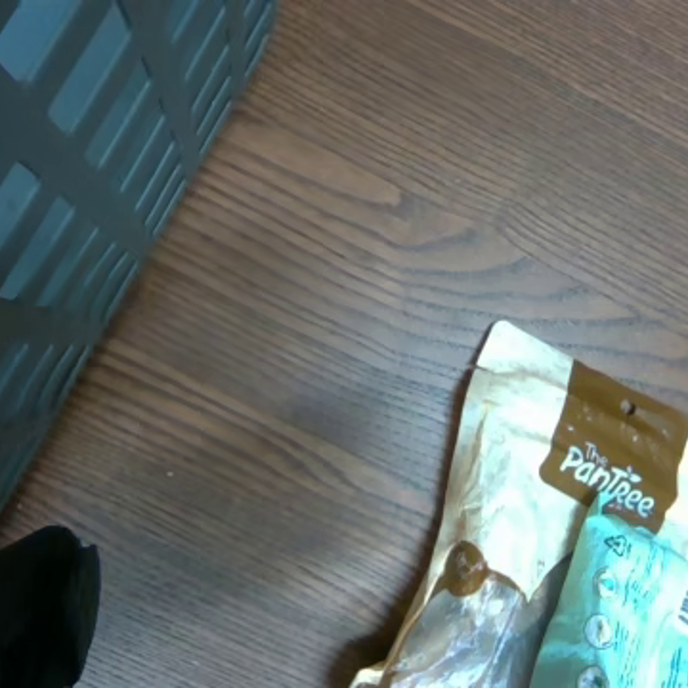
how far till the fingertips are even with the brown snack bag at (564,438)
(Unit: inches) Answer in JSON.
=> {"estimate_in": 6.4}
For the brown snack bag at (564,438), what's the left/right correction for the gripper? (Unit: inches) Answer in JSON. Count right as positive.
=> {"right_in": 3.2}
